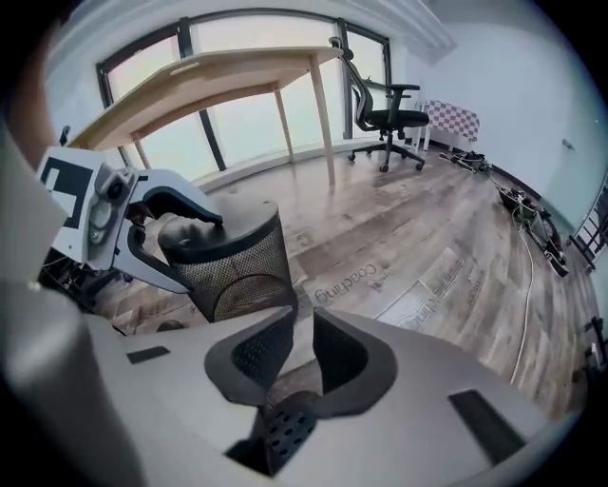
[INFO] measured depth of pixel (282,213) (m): 0.688
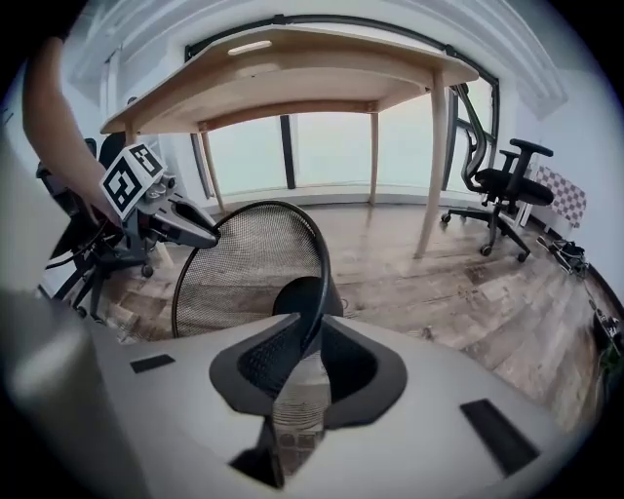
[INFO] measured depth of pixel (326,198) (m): 1.106
